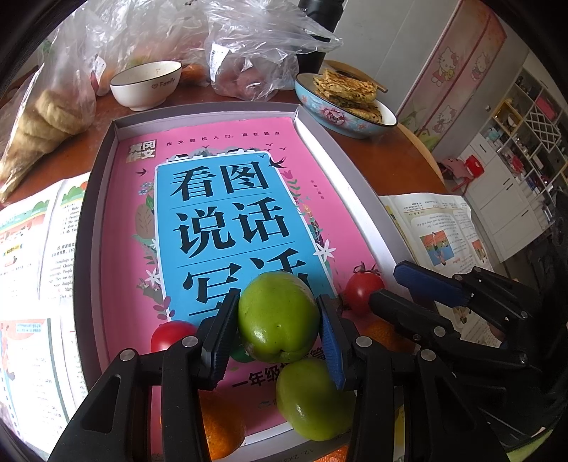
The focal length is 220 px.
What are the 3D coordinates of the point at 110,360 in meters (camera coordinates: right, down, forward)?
(-0.104, 0.073, 0.090)

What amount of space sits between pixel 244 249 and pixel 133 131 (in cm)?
18.8

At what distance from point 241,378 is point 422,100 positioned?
1.907 metres

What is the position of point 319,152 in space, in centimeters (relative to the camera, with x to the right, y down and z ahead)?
(4.4, -10.0, 22.5)

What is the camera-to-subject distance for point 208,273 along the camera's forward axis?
138 mm

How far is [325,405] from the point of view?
0.080 meters

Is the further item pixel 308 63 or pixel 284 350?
pixel 308 63

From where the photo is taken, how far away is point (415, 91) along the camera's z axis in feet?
3.481

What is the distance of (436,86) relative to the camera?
3.286 feet

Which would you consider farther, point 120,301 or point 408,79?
point 408,79

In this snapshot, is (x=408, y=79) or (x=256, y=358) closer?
(x=256, y=358)

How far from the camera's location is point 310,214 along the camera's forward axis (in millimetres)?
183

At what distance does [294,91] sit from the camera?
0.338m

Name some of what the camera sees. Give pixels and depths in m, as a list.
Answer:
- orange (222, 426): 0.068 m
- pink book (227, 198): 0.172 m
- grey box lid (333, 170): 0.212 m
- green fruit (278, 317): 0.094 m

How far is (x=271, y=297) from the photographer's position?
101mm

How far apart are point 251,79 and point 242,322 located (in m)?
0.327

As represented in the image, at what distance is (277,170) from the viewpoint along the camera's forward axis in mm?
204

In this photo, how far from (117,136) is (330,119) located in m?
0.275
